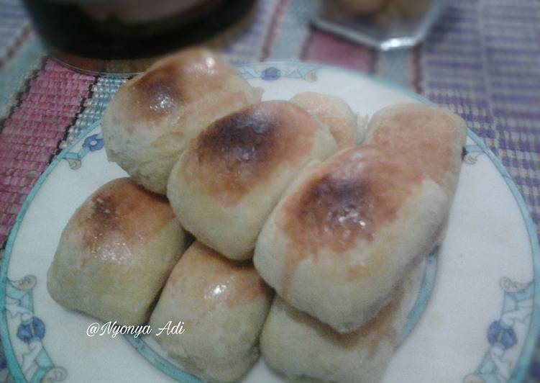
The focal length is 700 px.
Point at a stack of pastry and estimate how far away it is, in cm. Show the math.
Position in the image: (260, 222)
Opposite edges: (70, 222), (444, 224)
Span in pixels = √((444 − 70)² + (224 − 222)²) = 374 px
Real span ≈ 14.5 cm
Distance = focal length × real span / span in pixels = 700 × 14.5 / 374 = 27.1 cm
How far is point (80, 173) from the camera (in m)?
0.338
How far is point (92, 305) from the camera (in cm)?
28.4
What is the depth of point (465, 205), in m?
0.311
